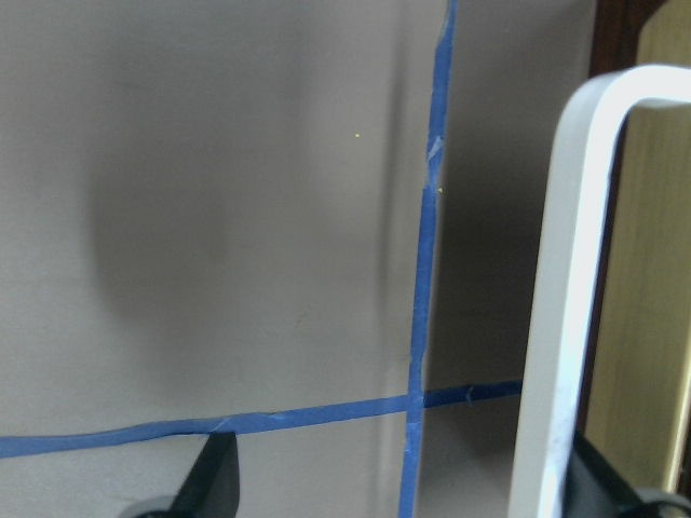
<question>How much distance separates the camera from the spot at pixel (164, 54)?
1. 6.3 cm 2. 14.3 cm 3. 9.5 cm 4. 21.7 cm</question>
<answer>4. 21.7 cm</answer>
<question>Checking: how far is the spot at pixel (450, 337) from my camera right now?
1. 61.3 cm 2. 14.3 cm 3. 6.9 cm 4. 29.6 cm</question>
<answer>4. 29.6 cm</answer>
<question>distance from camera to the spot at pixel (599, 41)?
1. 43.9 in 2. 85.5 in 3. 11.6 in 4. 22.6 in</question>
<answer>3. 11.6 in</answer>
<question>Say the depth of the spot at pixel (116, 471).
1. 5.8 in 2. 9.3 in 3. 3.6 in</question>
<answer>2. 9.3 in</answer>
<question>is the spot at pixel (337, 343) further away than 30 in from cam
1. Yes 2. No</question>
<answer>2. No</answer>
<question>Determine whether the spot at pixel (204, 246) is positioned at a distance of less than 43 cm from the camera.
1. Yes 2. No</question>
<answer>1. Yes</answer>
